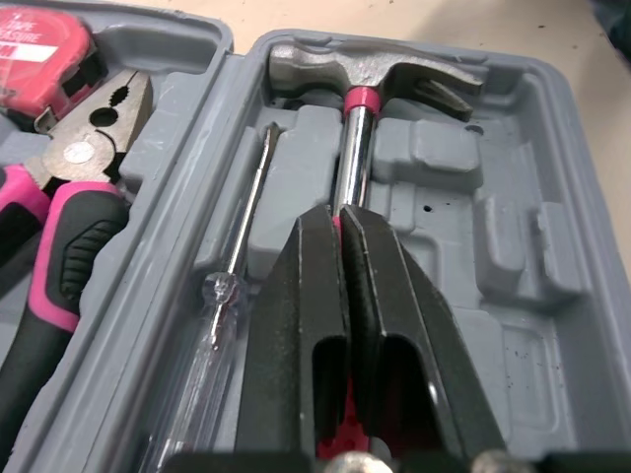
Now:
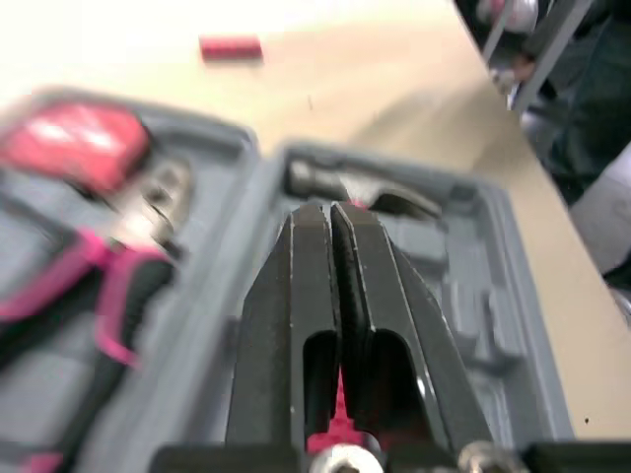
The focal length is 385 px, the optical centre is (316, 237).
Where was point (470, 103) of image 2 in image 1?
out of view
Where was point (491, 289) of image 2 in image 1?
[541, 206]
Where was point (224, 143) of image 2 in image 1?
[189, 40]
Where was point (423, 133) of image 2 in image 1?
[451, 15]
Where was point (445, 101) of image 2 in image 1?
out of view
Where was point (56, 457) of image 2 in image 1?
out of view
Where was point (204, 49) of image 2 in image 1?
out of view
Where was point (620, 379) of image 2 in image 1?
out of view
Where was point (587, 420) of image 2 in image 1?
out of view
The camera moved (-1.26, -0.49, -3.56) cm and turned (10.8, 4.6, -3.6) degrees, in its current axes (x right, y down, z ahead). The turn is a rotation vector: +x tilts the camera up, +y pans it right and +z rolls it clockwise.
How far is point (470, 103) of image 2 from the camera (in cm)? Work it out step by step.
Match in image 1: out of view, so can't triangulate
Depth by eye ≈ 33.8 cm
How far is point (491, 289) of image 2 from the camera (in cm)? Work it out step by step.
Match in image 1: (541, 206)
Lens distortion: small
Without the rotation = (541, 206) rotated by (-10.8, -4.6, 3.6) degrees = (502, 291)
Parallax in x = 502 − 491 = 11 px
Pixels from centre = 502 − 316 = 186 px
Depth = (focal length × move right − pixels from centre × move ahead) / parallax = (385 × (-1.26) − 186 × (-3.56)) / 11 = (-485.1 − (-662.16)) / 11 = 177.06 / 11 = 16.1 cm
